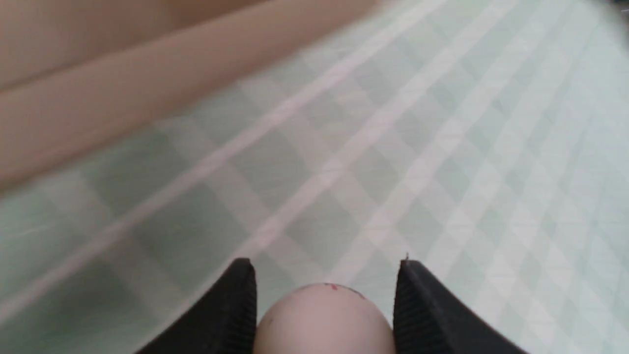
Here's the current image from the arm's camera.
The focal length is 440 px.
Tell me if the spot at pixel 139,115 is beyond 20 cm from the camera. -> no
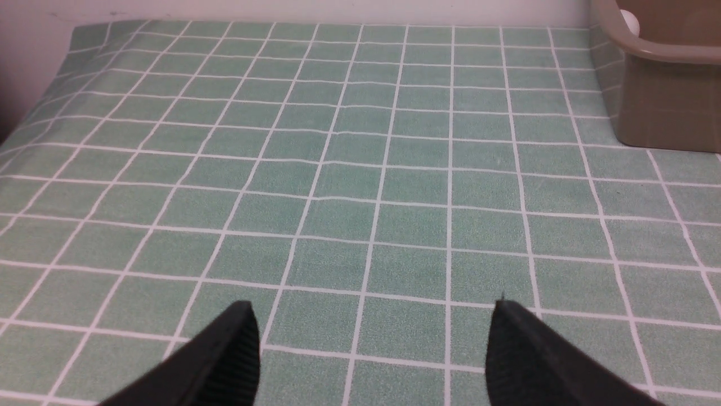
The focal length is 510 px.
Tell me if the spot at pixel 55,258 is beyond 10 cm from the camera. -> yes
